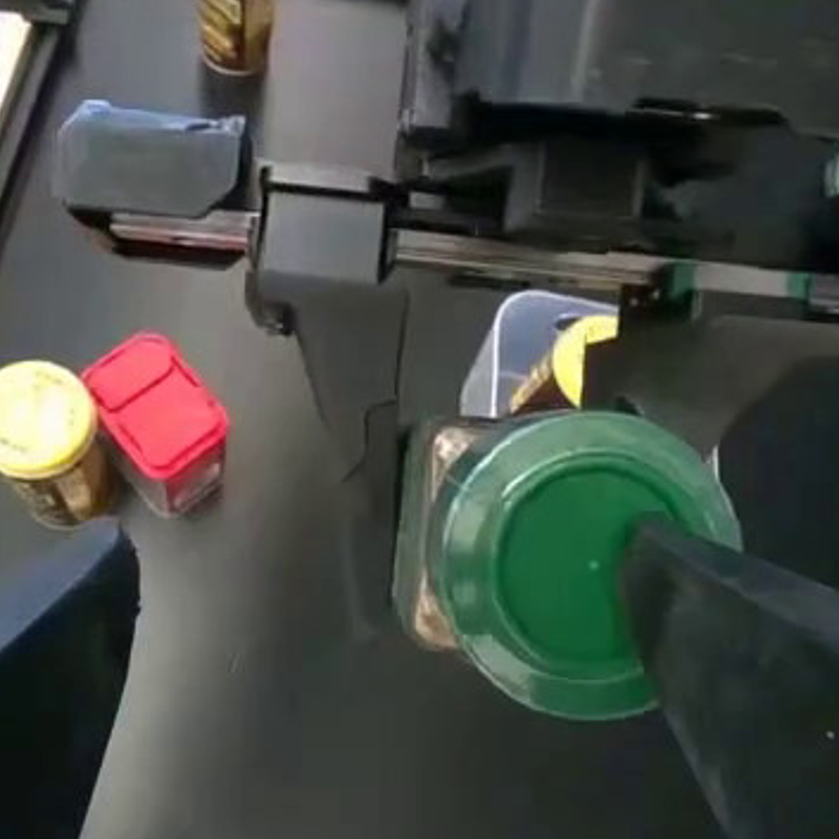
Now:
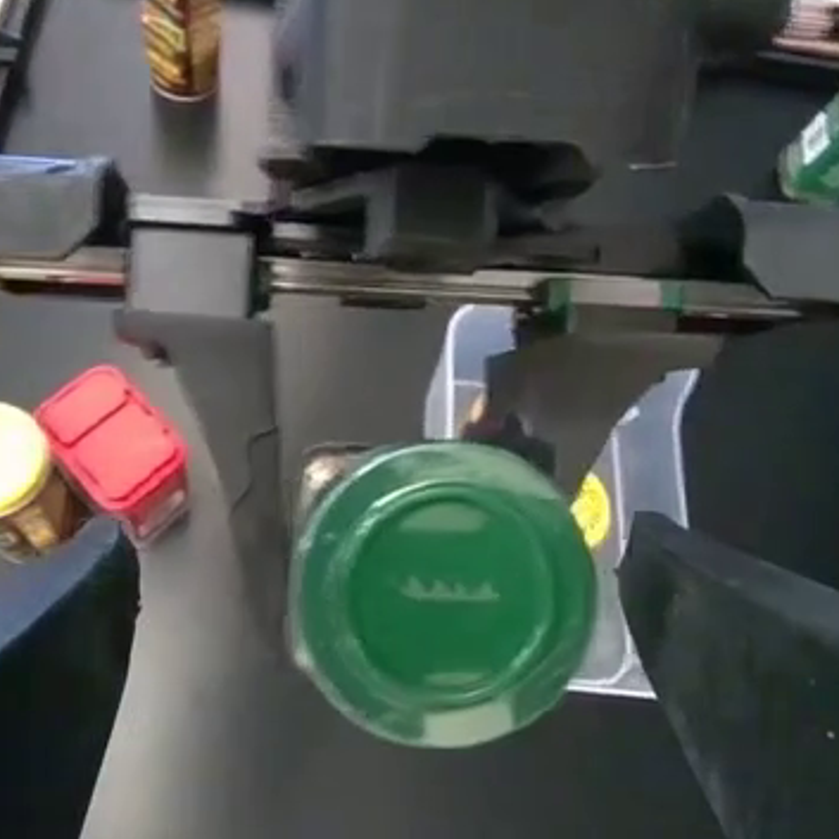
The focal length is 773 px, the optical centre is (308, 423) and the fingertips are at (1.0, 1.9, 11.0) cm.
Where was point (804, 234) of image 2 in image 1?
out of view
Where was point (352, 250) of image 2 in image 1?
[480, 224]
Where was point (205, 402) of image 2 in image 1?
[326, 368]
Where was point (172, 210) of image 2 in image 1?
[306, 175]
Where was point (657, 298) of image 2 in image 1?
[783, 288]
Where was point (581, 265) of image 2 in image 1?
[703, 251]
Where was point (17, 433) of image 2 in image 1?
[68, 394]
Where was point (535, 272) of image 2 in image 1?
[658, 256]
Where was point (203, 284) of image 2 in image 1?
[334, 251]
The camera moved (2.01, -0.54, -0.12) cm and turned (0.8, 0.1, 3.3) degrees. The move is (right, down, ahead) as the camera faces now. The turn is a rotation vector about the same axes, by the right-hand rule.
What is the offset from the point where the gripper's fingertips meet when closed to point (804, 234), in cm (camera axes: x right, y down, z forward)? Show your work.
In image 1: out of view, so can't triangulate
Depth by eye ≈ 14.4 cm
Right of the camera ≈ 9.4 cm
Down from the camera ≈ -3.6 cm
Offset = (right, down, depth) - fingertips = (9.4, -3.6, 14.4) - (1.0, 1.9, 11.0) = (8.4, -5.5, 3.4) cm
If I closed now, would that point be between the fingertips? no
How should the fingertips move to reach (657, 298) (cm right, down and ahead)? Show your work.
In image 1: (783, 288)
Lens distortion: small
With the camera's turn undone = (783, 288) rotated by (-0.8, -0.1, -3.3) degrees = (772, 272)
Disparity in x = 772 - 657 = 115 px
Pixels from centre = 772 - 308 = 464 px
Depth = (focal length * move right - pixels from centre * move ahead) / disparity = (773 * 2.01 - 464 * (-0.12)) / 115 = (1553.73 - (-55.68)) / 115 = 1609.41 / 115 = 14.0 cm
Right of the camera = (x - centre x) * depth / focal length = (657 - 308) * 14.0 / 773 = 6.3 cm
Down from the camera = (y - centre y) * depth / focal length = (298 - 423) * 14.0 / 773 = -2.3 cm
Offset = (right, down, depth) - fingertips = (6.3, -2.3, 14.0) - (1.0, 1.9, 11.0) = (5.3, -4.2, 3.0) cm
If I closed now, would that point be between the fingertips? no
